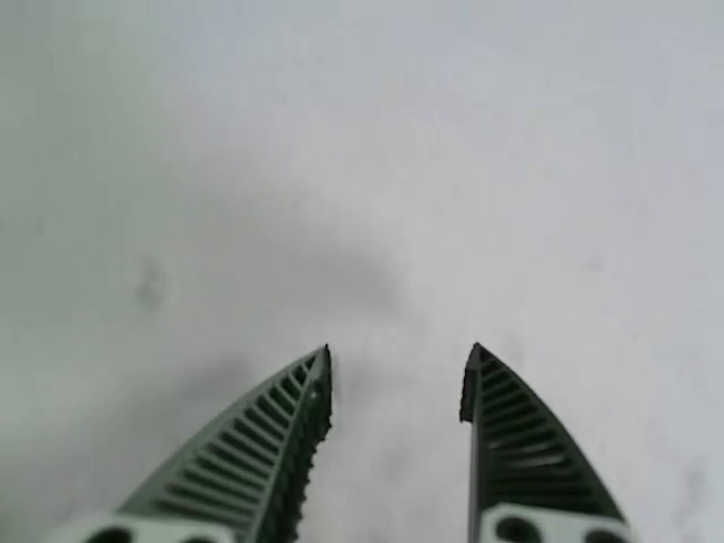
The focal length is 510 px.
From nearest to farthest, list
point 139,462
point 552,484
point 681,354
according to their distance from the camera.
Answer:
1. point 552,484
2. point 139,462
3. point 681,354

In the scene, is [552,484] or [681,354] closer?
[552,484]

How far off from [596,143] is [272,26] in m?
0.114

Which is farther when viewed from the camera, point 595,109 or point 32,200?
point 595,109

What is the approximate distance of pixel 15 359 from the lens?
145 mm

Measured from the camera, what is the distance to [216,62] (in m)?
0.159

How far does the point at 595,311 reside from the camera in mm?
169

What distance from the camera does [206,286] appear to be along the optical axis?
0.503 feet

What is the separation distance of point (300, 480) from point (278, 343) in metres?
0.060

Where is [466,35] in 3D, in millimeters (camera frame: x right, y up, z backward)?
(35, 79, -171)

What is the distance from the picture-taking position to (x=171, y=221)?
0.504 ft

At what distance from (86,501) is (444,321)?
11.6cm

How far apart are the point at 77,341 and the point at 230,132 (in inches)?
2.98

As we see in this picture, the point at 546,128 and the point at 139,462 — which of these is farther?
the point at 546,128

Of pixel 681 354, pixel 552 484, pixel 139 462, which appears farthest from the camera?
pixel 681 354

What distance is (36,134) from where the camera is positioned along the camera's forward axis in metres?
0.151

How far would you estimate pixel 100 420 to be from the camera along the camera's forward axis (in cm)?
14.6

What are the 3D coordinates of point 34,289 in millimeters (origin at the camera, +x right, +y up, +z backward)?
(-94, -5, -147)

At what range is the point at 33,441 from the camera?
0.470 feet

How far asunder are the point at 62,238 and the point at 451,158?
12.1cm

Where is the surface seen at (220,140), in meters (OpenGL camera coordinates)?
(-0.044, 0.040, -0.158)

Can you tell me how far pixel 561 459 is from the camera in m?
0.102

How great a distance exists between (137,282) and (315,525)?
0.089m
